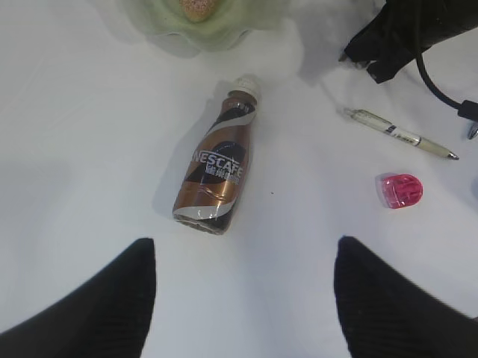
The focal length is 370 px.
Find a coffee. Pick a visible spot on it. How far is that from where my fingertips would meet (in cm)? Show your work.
Where the fingertips would meet: pixel (246, 263), depth ≈ 12.0 cm
Coffee: pixel (217, 168), depth ≈ 34.9 cm
Forward = object depth − fingertip depth = 34.9 − 12.0 = 22.9 cm
Right of the fingertips ≈ -2.3 cm
Down from the fingertips ≈ -3.0 cm
Straight-line distance = √(forward² + right² + down²) = √(22.9² + (-2.3)² + (-3.0)²) = 23.2 cm
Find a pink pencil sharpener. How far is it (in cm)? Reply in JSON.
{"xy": [401, 190], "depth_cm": 41.8}
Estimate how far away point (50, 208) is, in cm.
37.7
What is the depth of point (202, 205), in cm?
33.9
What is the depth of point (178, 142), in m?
0.409
